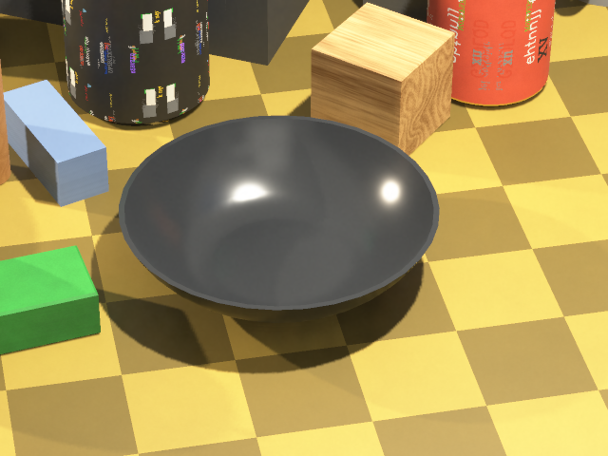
Input: Give the depth of the block at 55,143 relative to the camera. (in mm) Roughly is fine. Digits only.
Output: 1189
Input: How long would a straight line from the bowl at 278,217 to the cube at 384,76 be? (in mm) Roughly is fine. Digits only.
Output: 98
Input: Say the depth of the cube at 384,76. (in mm) Roughly is fine. Digits only.
Output: 1195
Input: How much jaw opening does the block at 55,143 require? (in mm) Roughly is fine. Digits only.
Output: 41
Input: Depth of the bowl from the viewer? (in mm) Roughly is fine. Digits only.
Output: 1181
